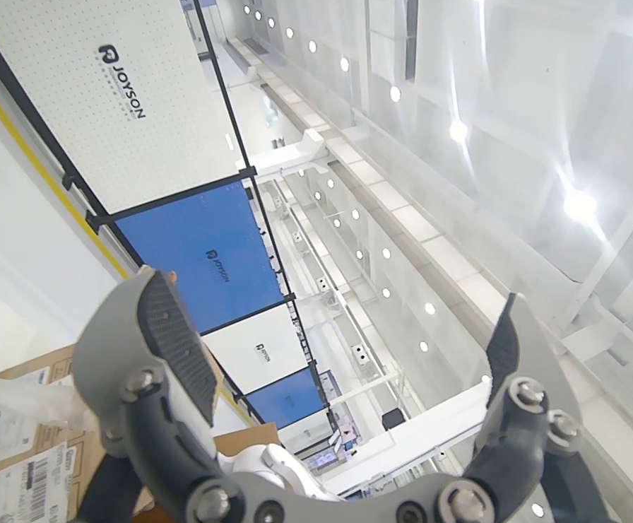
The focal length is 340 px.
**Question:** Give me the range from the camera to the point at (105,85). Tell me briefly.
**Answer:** It's roughly 197 centimeters from the lens.

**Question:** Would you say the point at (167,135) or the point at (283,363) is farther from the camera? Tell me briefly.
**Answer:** That would be the point at (283,363).

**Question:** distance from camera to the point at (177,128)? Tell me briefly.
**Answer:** The camera is 225 centimeters from the point at (177,128).

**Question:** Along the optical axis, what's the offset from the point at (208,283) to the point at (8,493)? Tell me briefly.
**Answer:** Something like -285 centimeters.

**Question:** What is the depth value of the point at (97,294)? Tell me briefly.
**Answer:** Around 214 centimeters.

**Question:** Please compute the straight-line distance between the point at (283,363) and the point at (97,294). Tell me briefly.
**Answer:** Somewhere around 262 centimeters.

